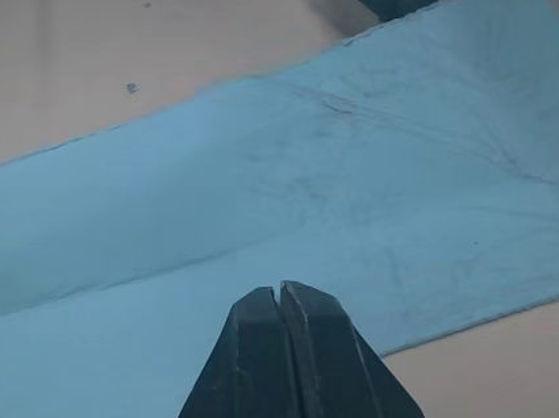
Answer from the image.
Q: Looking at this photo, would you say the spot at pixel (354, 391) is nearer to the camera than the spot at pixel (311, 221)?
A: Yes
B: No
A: A
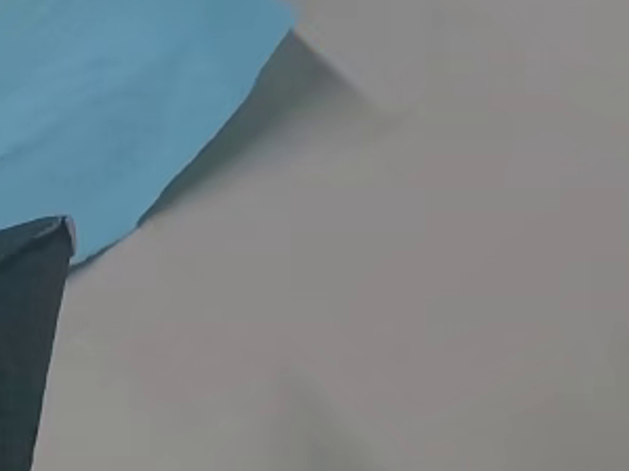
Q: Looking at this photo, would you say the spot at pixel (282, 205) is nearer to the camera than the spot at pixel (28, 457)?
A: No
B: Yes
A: A
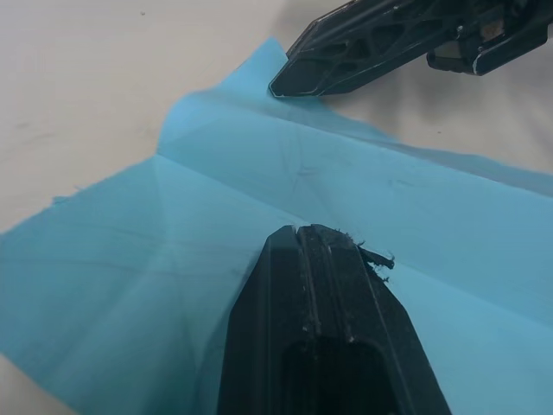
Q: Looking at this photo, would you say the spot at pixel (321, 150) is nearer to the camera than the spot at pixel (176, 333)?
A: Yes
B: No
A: B
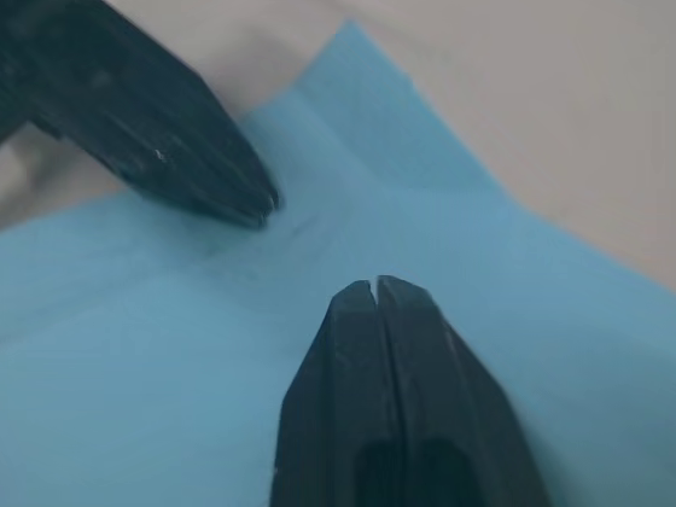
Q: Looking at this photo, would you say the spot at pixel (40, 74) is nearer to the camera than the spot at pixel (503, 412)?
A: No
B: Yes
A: A
